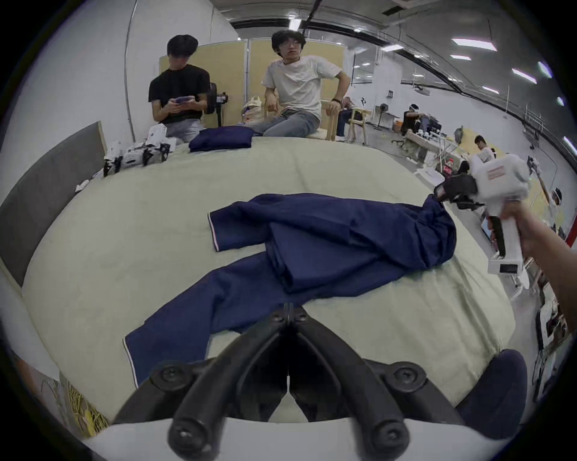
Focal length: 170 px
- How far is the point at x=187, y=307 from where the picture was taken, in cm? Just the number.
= 18.8
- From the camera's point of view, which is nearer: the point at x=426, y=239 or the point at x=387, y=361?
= point at x=387, y=361
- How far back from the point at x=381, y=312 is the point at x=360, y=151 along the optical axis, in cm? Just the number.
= 59.6
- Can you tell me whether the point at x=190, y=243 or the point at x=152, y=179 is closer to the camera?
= point at x=190, y=243
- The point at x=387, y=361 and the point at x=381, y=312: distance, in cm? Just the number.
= 7.6
